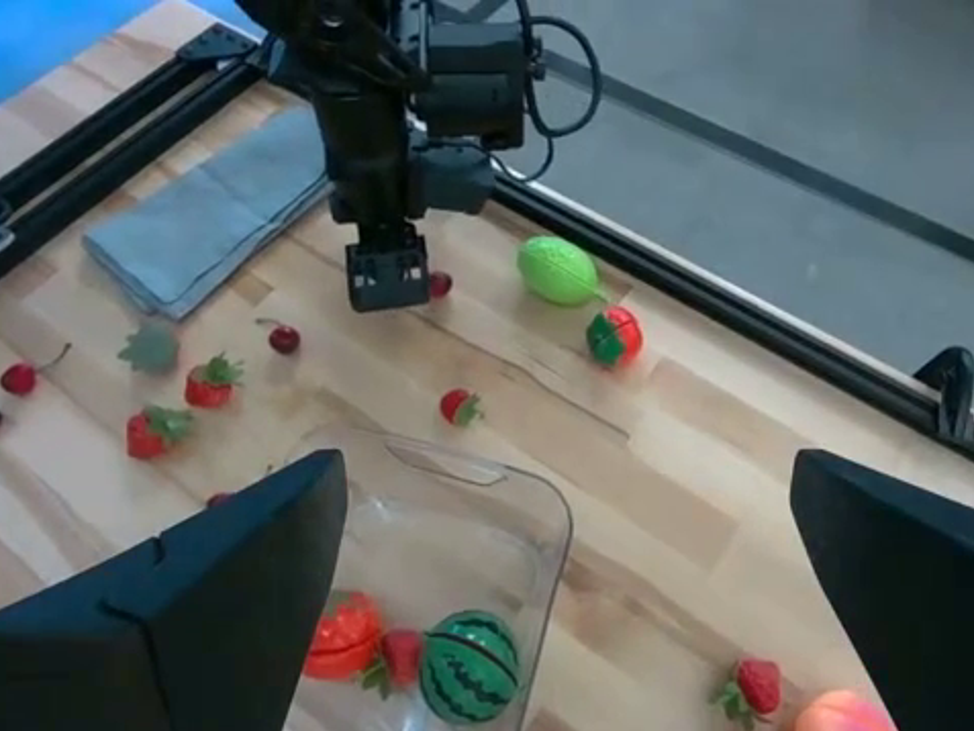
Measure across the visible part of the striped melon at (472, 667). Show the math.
Physical size ~ 5.5 cm
Opposite edges: (421, 667), (517, 667)
Size in the image = 517 - 421 = 96 px
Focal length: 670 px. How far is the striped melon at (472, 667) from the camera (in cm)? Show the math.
Depth = focal length * physical size / size in the image = 670 * 5.5 / 96 = 38.4 cm
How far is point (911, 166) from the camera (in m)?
1.81
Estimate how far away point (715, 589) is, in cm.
45.0
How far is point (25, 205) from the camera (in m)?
0.60
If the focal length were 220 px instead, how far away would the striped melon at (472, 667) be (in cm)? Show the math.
Depth = focal length * physical size / size in the image = 220 * 5.5 / 96 = 12.6 cm
